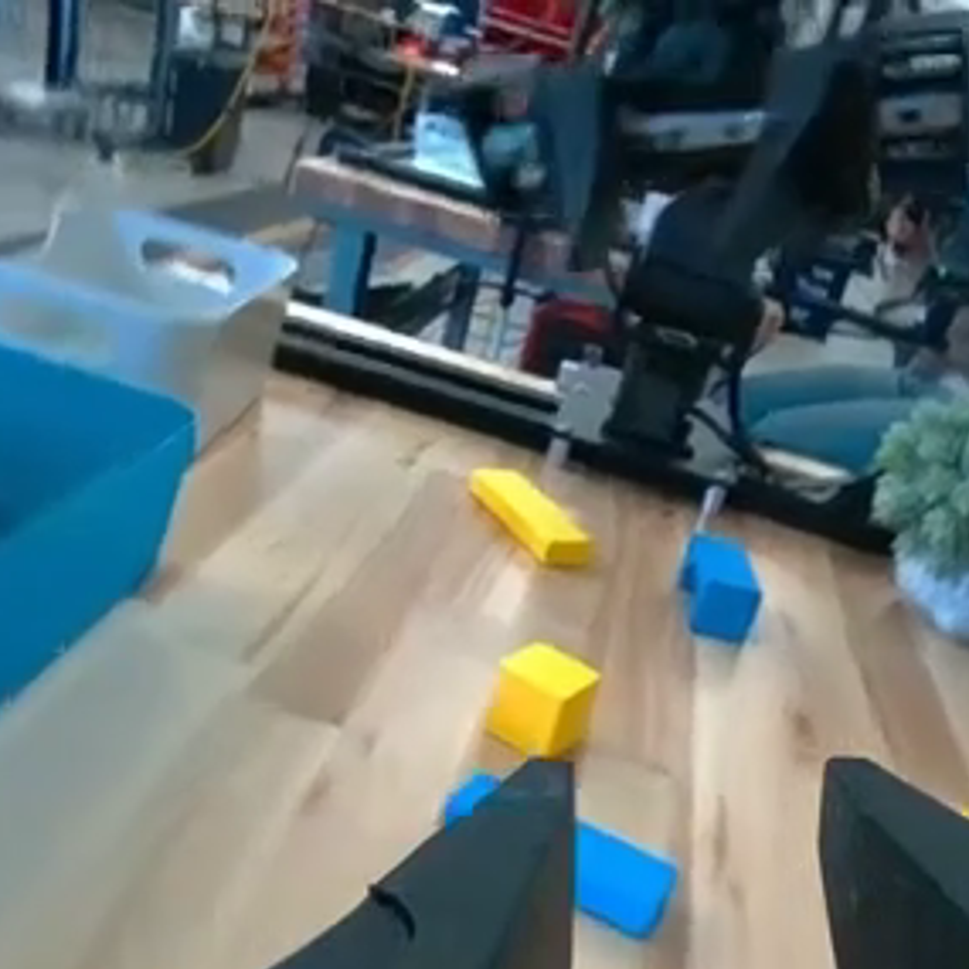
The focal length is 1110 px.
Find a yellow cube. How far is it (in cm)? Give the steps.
Location: (545, 685)
Edges: (498, 690), (590, 713)
Span in the image = √((590 - 498)² + (713 - 690)²) = 95 px
True span ≈ 3.6 cm
Depth = focal length · true span / span in the image = 1110 · 3.6 / 95 = 42.1 cm
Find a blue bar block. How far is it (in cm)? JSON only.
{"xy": [719, 579], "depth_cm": 54.4}
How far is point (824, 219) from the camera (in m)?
0.402
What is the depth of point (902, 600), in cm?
67.7
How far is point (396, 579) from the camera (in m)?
0.507
